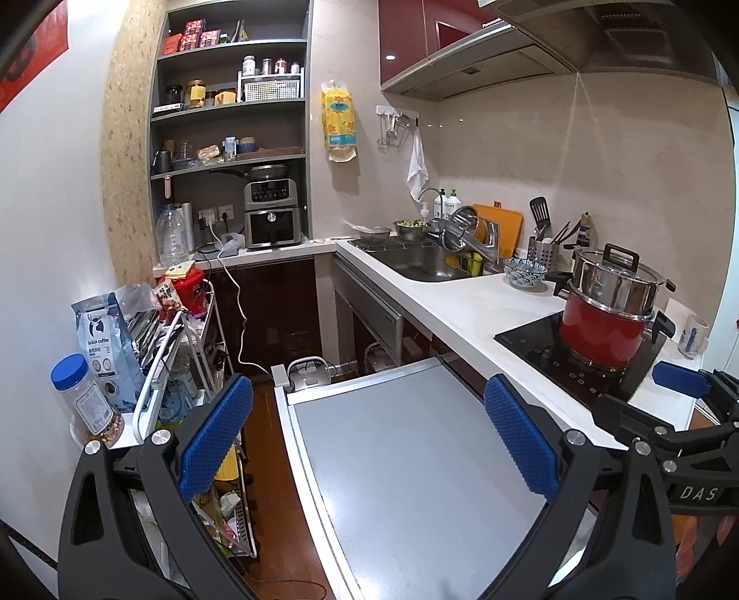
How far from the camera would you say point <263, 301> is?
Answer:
roughly 54.5 inches
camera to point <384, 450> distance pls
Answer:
roughly 16.9 inches
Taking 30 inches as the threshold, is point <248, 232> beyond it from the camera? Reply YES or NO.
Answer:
YES
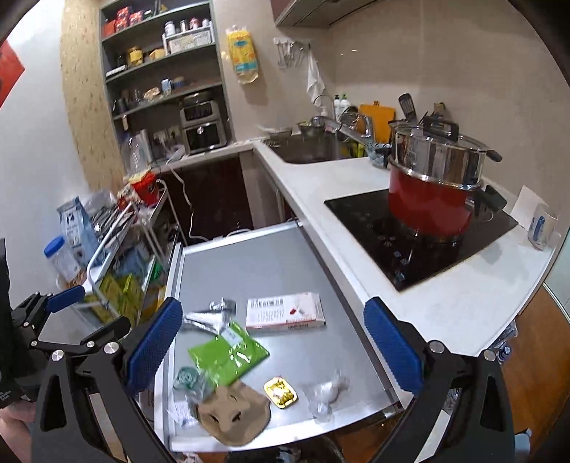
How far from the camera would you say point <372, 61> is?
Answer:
roughly 32.8 inches
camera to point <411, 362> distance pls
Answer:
roughly 2.4 inches
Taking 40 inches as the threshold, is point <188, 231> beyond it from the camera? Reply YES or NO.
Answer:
YES
